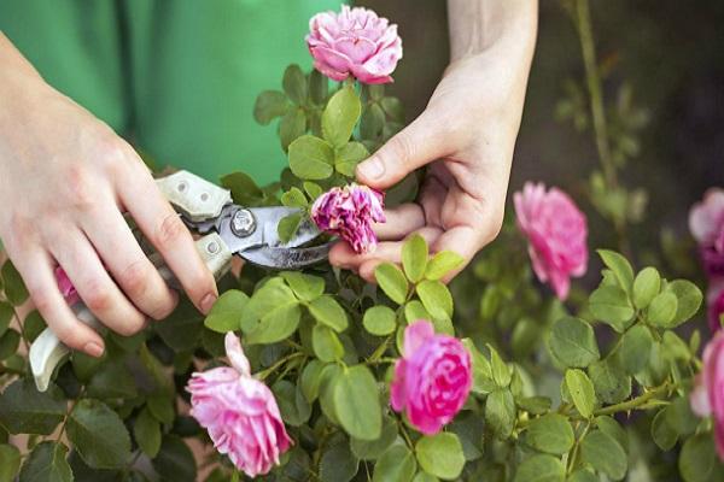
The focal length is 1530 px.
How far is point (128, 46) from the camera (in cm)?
115.4
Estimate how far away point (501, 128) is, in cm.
102.5
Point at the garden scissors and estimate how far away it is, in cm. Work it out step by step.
Position in the image: (212, 248)
Opposite edges: (31, 345), (292, 207)
Span in the image = √((292 - 31)² + (345 - 207)²) = 295 px
Actual span ≈ 18.2 cm
Depth = focal length × actual span / span in the image = 1530 × 18.2 / 295 = 94.4 cm
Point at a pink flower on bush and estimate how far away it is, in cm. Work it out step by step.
Position in the image: (239, 413)
Opposite edges: (226, 335), (267, 471)
Span in the image = √((267 - 226)² + (471 - 335)²) = 142 px
Actual span ≈ 7.9 cm
Depth = focal length × actual span / span in the image = 1530 × 7.9 / 142 = 85.1 cm
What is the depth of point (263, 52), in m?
1.129
